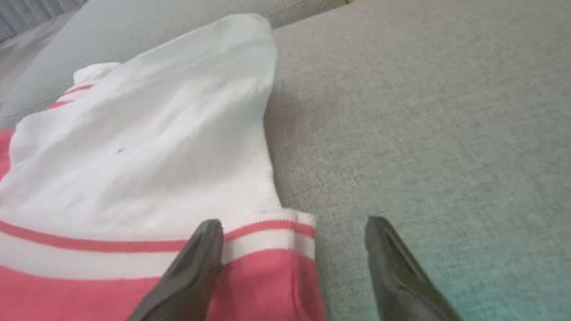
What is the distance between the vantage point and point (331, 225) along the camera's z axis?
0.12 metres

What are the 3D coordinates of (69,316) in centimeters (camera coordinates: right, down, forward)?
(-6.9, 5.0, 10.8)

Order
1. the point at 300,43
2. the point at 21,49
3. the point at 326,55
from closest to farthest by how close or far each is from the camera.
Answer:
1. the point at 326,55
2. the point at 300,43
3. the point at 21,49

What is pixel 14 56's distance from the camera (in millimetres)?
2727

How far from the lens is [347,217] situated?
4.84 inches

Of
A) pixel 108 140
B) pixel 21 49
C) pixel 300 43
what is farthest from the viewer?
pixel 21 49

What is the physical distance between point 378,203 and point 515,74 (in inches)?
3.58

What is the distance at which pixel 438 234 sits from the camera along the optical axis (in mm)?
109

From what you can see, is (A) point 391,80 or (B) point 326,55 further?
(B) point 326,55

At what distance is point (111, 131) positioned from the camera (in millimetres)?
160

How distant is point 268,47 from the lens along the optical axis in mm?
167

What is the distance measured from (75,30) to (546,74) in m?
0.71

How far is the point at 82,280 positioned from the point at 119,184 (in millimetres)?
36

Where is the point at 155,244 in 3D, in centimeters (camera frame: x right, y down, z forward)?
(-4.4, 2.8, 11.9)

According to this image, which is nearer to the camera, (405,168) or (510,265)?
(510,265)

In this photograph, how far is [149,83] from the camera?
164 mm

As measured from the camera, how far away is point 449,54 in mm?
182

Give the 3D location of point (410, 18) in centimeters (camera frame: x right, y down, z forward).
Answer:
(7.8, -8.8, 23.1)

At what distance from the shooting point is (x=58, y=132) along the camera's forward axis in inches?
6.38

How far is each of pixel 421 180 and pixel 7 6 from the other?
431.1 centimetres

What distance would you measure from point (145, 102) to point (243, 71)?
0.05 m

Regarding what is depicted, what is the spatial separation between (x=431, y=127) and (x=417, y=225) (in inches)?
1.92
